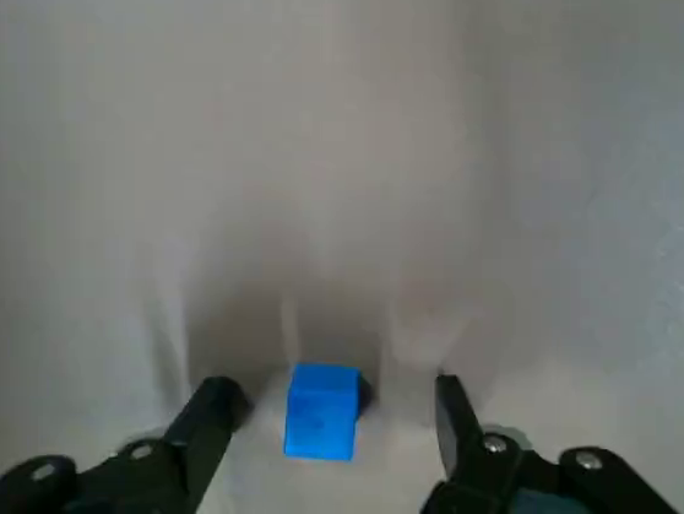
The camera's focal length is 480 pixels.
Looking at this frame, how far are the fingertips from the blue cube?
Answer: 0.025 m
